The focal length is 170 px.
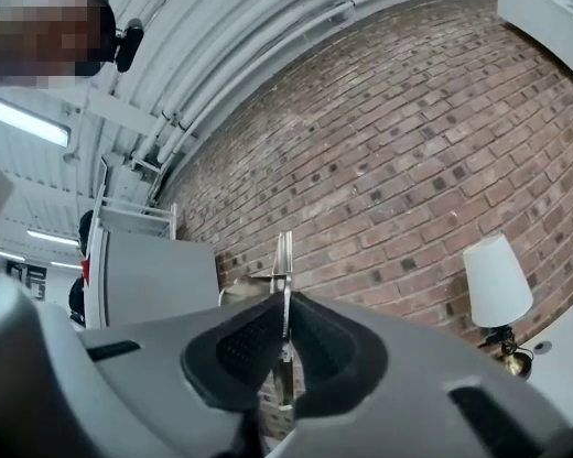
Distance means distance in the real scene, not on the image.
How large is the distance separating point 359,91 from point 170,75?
1531 millimetres

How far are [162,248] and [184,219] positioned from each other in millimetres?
751

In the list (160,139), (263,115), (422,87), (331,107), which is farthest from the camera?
(160,139)

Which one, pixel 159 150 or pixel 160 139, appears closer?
pixel 160 139

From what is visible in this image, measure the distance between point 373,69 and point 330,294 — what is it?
99.3 centimetres

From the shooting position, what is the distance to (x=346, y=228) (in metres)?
0.548

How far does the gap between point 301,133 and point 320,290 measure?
0.679 metres

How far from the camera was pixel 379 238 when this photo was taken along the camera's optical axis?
484 mm

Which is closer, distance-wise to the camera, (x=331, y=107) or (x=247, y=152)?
(x=331, y=107)

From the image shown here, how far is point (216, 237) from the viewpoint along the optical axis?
3.152 feet

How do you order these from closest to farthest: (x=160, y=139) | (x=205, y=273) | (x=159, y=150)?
(x=205, y=273) < (x=160, y=139) < (x=159, y=150)

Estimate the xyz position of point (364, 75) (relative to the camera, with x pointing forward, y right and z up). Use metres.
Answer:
(0.542, 0.366, 0.707)

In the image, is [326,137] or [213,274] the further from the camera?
[213,274]

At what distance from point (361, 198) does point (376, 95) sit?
1.529ft

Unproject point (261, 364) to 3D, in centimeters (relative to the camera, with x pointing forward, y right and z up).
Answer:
(8.1, -1.4, -7.8)

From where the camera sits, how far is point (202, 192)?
3.778 ft

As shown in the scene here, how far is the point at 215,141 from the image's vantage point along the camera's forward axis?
118.9cm

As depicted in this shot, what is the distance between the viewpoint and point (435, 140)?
390mm

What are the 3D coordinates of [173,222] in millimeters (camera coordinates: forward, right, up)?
(1166, -888, 32)

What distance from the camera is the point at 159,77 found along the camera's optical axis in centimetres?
86.2

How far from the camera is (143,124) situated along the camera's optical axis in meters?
1.089

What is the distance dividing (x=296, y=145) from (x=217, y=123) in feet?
3.282

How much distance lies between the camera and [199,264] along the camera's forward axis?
74.4cm
